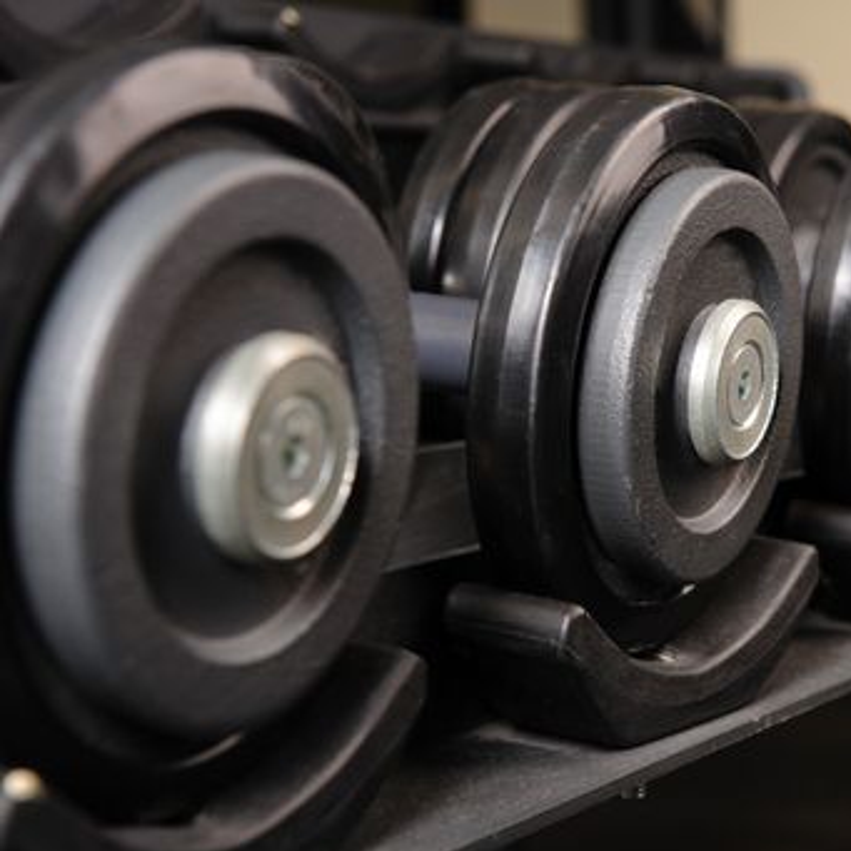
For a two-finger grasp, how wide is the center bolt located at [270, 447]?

0.062 m.

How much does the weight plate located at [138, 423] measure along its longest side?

0.155 m.

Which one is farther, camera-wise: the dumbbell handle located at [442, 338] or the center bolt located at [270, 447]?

The dumbbell handle.

